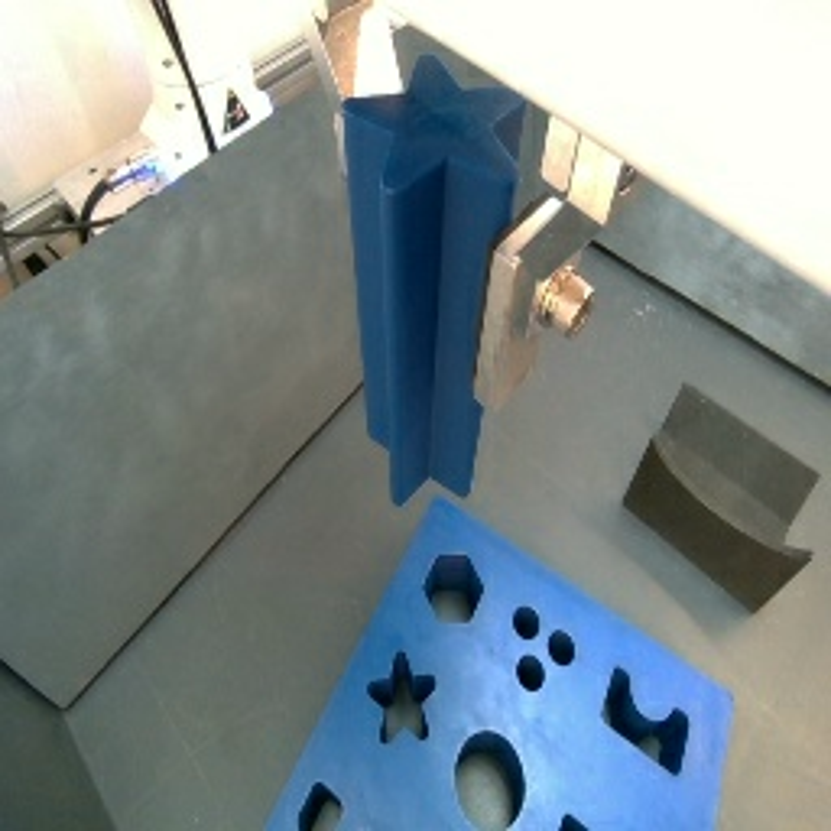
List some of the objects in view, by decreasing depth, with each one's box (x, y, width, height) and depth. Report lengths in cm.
1. dark gray curved block: [623, 386, 195, 224], 45.4 cm
2. blue shape sorter board: [266, 500, 468, 331], 35.3 cm

